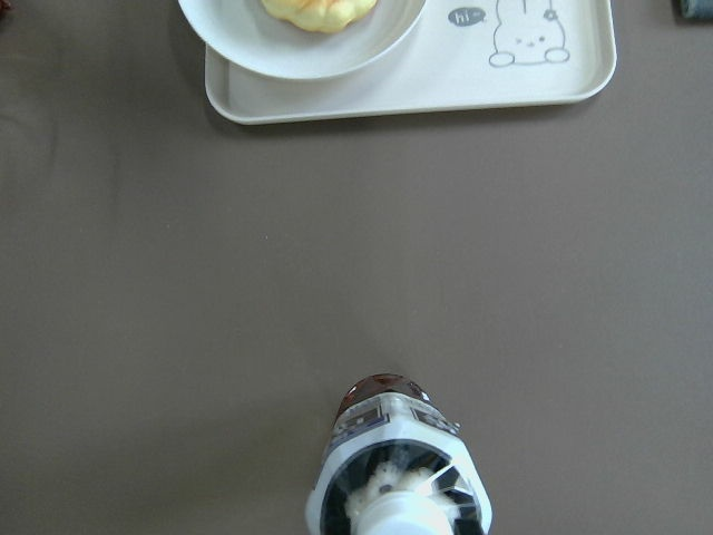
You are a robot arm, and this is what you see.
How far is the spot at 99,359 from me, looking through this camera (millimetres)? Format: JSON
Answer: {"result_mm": 383}
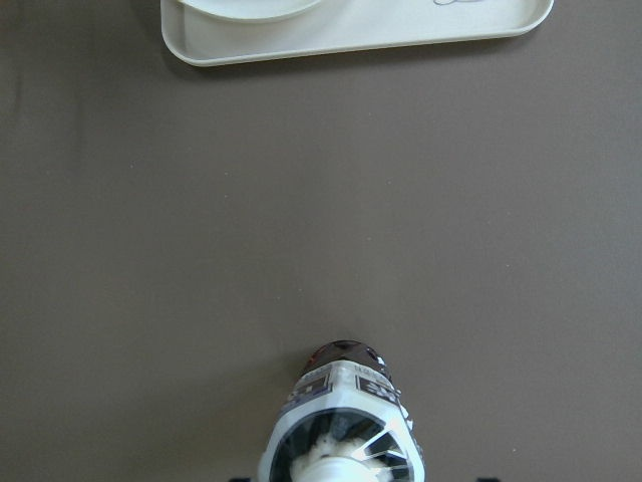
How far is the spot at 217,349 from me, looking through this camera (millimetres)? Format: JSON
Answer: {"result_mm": 351}
